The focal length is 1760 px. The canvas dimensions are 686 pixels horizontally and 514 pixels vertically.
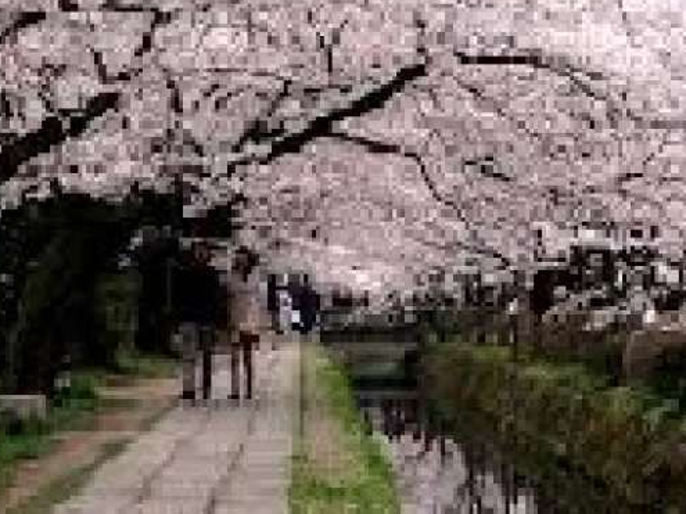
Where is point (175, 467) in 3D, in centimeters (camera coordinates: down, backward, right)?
(226, -1897, -180)

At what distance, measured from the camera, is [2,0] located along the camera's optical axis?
1787cm

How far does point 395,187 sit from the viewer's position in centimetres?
3073

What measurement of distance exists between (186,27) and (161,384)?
59.6ft

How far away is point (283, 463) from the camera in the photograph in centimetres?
1960

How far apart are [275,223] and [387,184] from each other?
34.9 feet

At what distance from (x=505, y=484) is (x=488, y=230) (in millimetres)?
4904

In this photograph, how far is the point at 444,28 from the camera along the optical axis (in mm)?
19537

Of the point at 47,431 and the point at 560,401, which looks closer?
the point at 47,431

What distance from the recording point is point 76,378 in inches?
1327

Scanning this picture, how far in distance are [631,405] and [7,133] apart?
9989mm

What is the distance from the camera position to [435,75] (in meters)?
20.1

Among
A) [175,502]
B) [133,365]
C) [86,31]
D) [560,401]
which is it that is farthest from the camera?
[133,365]

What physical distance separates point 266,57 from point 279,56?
15 centimetres

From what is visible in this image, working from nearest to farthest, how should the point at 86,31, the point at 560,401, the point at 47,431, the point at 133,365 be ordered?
1. the point at 86,31
2. the point at 47,431
3. the point at 560,401
4. the point at 133,365

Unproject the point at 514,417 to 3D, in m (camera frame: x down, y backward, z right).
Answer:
(3.15, -34.45, 3.36)

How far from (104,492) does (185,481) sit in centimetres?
138

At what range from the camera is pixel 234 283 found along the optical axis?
47137 mm

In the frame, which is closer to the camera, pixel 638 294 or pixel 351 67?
pixel 351 67

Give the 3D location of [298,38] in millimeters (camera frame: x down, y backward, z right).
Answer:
(-2572, -20746, -520)

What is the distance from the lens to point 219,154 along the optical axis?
77.5 ft

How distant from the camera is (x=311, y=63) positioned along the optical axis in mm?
20648

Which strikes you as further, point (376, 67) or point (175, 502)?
point (376, 67)
